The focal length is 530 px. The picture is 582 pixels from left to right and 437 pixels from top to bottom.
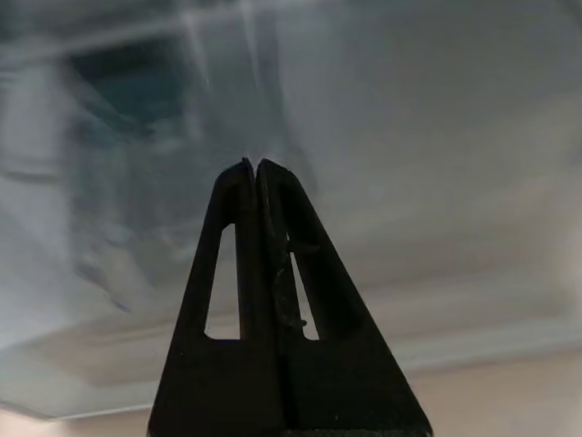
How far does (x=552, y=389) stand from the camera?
34.7cm

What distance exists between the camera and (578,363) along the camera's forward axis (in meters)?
0.35

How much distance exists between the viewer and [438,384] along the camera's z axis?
0.35 meters

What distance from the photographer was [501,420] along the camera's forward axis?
33.9cm

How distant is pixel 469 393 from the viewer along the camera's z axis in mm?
347

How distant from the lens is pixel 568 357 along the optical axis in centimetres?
35.5
